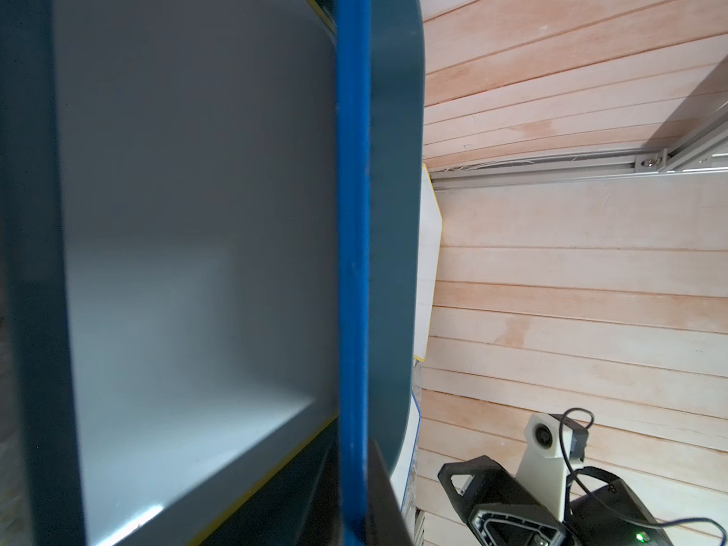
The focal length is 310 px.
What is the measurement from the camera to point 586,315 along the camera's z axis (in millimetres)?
599

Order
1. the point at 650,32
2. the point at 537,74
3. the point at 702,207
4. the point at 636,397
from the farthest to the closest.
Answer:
the point at 636,397 > the point at 702,207 > the point at 537,74 > the point at 650,32

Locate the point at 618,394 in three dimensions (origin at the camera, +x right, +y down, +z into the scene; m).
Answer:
(0.472, 0.211, 0.584)

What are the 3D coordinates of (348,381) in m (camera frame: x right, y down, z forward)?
(-0.003, 0.021, 0.063)

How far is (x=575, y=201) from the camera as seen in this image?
0.595 m

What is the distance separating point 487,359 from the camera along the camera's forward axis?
670 millimetres

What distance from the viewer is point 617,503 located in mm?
317

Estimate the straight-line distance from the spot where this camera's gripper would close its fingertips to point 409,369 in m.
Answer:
0.178

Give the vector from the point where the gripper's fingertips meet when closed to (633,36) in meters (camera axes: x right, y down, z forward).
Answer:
(0.250, -0.255, 0.201)

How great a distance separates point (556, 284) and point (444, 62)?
0.473m

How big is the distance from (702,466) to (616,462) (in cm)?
11.8

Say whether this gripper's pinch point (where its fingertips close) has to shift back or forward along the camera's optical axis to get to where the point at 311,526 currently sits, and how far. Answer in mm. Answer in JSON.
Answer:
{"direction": "back", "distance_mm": 33}

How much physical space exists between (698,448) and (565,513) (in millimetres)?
447

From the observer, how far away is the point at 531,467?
0.316 metres

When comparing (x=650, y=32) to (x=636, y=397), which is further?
(x=636, y=397)

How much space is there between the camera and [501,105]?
1.339 ft

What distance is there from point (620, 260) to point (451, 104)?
43.3cm

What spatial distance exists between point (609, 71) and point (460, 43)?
0.179 m

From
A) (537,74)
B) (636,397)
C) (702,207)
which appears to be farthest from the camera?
(636,397)

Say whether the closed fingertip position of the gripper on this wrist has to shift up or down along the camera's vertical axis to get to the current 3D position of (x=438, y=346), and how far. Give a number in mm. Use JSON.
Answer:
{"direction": "down", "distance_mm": 106}

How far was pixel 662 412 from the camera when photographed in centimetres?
55.9

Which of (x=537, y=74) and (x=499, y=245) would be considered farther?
(x=499, y=245)

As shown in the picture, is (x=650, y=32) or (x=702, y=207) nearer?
(x=650, y=32)

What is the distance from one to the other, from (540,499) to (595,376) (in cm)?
39.6

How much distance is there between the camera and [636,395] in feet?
1.880

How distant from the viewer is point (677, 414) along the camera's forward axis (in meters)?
0.552

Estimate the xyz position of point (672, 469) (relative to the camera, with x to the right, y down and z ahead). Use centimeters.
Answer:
(54.4, 32.6, 55.6)
